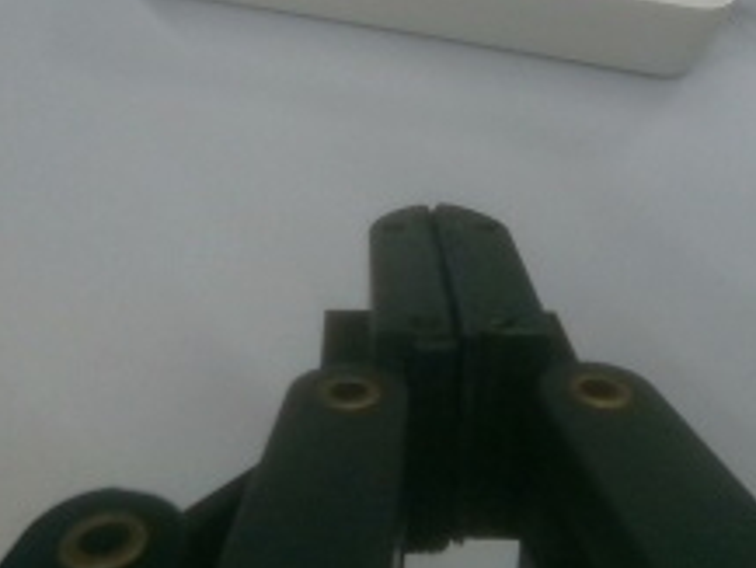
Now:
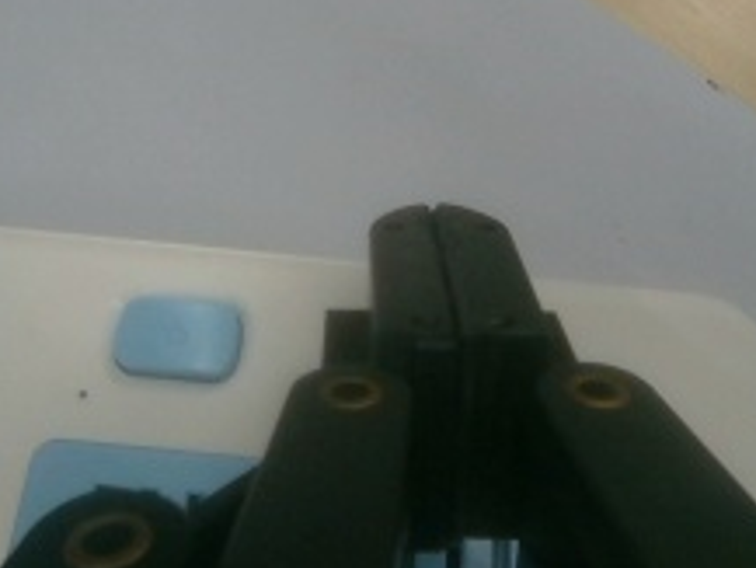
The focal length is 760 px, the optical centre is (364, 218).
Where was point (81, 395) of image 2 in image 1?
out of view
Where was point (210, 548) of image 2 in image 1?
on the gripper
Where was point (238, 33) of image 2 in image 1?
out of view
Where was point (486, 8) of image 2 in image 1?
out of view
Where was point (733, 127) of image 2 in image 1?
out of view
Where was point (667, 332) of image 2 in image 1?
out of view
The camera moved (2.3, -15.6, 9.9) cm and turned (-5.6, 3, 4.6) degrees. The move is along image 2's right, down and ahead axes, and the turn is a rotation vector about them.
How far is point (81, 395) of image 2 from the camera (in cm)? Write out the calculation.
Same point in image 1: out of view, so can't triangulate
Depth: about 10.9 cm
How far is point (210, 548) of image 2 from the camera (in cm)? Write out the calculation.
Same point in image 1: it moves with the camera, so can't triangulate
Depth: about 6.2 cm
